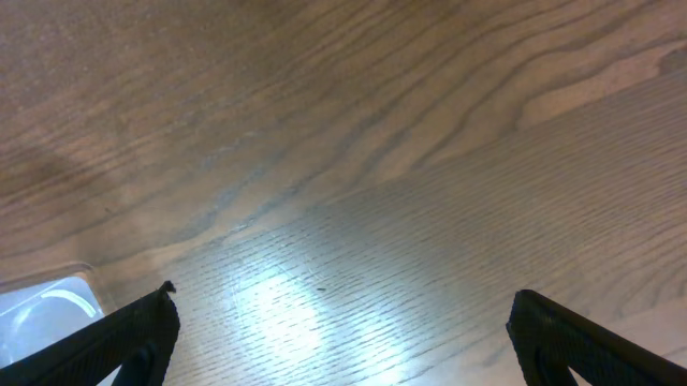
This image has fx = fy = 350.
Query: depth check: point (501,340) vs point (99,352), which is farther
Result: Point (501,340).
Query: Range to point (118,17)?
Result: 212 millimeters.
Query: What's the 3D distance point (27,25) to point (520,119)?
Result: 320 millimeters.
Query: Say the depth of point (474,211).
Result: 253 millimeters.
Query: Tell me the distance from the camera to point (27,25).
Result: 211 millimeters.
